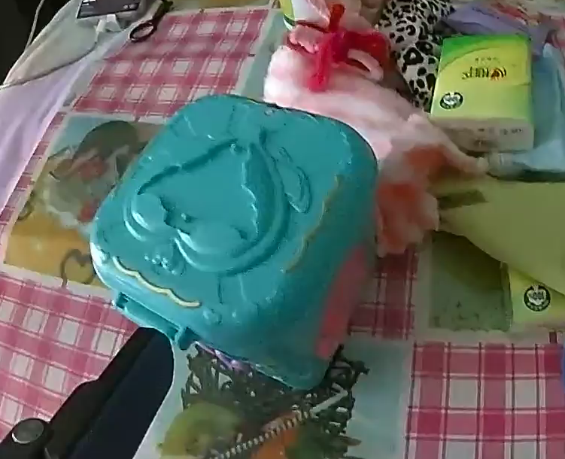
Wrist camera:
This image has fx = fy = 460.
Q1. Does the surface at column 47, row 354 lie farther from the camera than the surface at column 293, row 436? Yes or no?
A1. yes

Q2. What's the depth to the surface at column 549, row 116?
A2. About 0.181 metres.

Q3. The surface at column 11, row 419 — depth?
A3. It's 0.199 metres away.

Q4. Can you see whether the surface at column 317, row 382 or the surface at column 135, row 106 is farther from the camera?
A4. It would be the surface at column 135, row 106.

Q5. Is the surface at column 557, row 201 less than 0.1 metres from the camera? Yes or no?
A5. no

